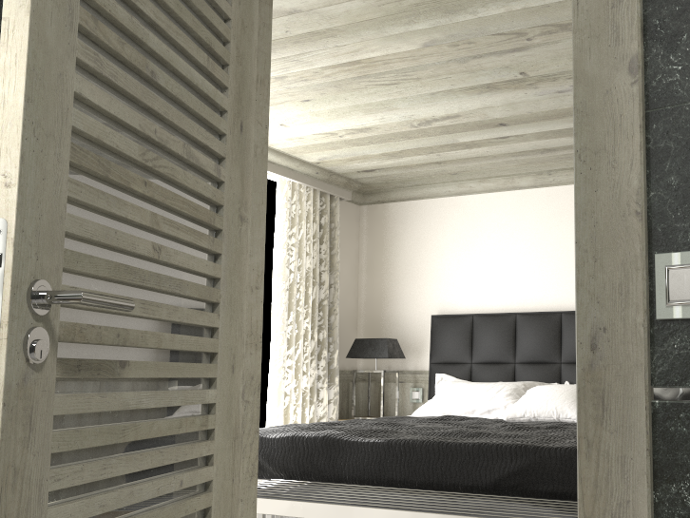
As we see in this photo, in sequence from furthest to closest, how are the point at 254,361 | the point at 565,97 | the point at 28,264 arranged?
the point at 565,97 → the point at 254,361 → the point at 28,264

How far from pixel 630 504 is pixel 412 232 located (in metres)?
6.09

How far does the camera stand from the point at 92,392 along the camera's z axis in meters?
1.70

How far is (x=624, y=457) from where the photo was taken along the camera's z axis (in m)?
1.54

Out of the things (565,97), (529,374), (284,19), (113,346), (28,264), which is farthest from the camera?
(529,374)

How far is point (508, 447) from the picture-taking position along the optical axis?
377cm

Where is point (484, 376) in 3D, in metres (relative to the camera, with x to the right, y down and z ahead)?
(1.16, 0.98, 6.81)

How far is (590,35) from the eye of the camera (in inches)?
67.0

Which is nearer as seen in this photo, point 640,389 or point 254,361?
point 640,389

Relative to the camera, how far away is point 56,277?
5.10ft

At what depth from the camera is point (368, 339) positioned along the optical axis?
7182mm

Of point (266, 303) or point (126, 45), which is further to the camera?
point (266, 303)

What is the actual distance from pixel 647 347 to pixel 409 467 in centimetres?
264

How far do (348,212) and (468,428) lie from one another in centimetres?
332

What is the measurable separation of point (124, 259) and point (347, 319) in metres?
5.85

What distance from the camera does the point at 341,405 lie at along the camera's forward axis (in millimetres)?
7476

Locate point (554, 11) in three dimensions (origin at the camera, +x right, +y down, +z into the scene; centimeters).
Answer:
(98, -116, 381)

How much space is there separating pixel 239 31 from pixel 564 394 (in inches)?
156

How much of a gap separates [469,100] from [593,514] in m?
3.84

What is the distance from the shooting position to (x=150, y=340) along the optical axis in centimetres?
189

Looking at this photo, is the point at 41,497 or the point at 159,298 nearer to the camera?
the point at 41,497

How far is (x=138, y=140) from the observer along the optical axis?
190 centimetres

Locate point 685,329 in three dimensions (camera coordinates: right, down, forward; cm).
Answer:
(64, 13, 150)
